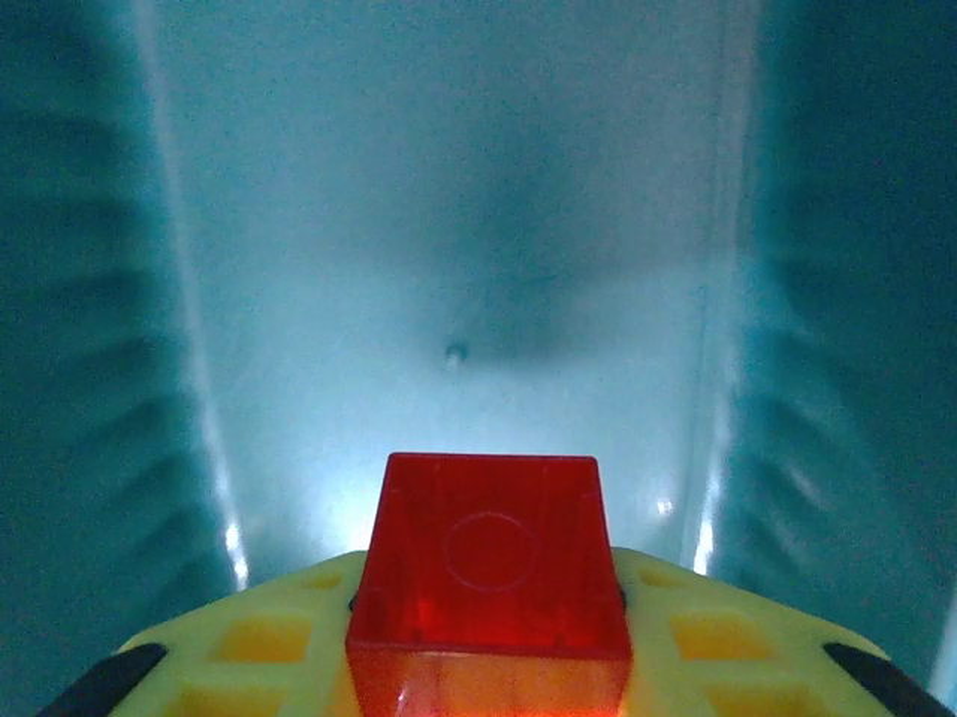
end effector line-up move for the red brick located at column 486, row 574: left 0.001 meters, up 0.014 meters
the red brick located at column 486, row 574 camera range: 0.076 meters
